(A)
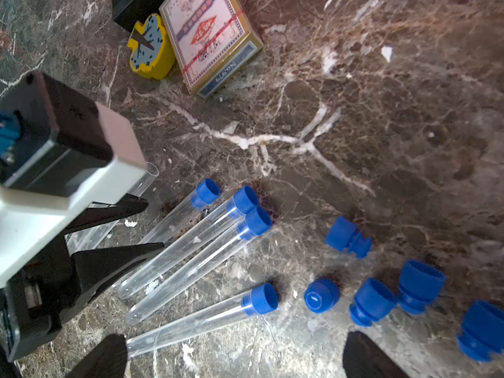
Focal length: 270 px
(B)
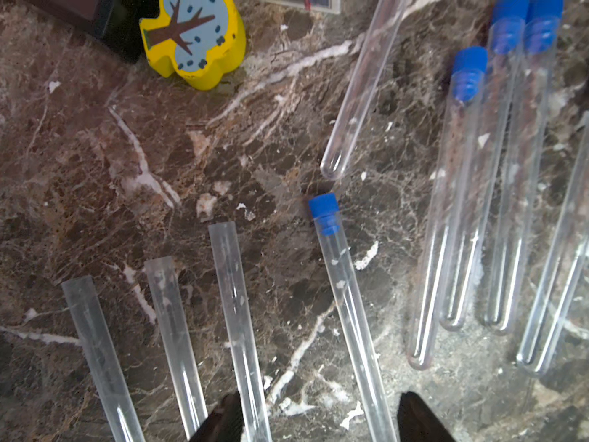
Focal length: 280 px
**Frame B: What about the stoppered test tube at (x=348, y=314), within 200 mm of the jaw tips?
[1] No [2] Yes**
[2] Yes

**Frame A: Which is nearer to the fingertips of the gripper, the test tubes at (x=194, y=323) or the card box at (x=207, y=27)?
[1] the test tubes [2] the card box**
[1] the test tubes

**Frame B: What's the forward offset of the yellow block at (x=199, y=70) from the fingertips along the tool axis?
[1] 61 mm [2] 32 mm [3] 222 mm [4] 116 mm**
[4] 116 mm

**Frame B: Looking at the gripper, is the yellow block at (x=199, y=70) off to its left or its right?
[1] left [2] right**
[1] left

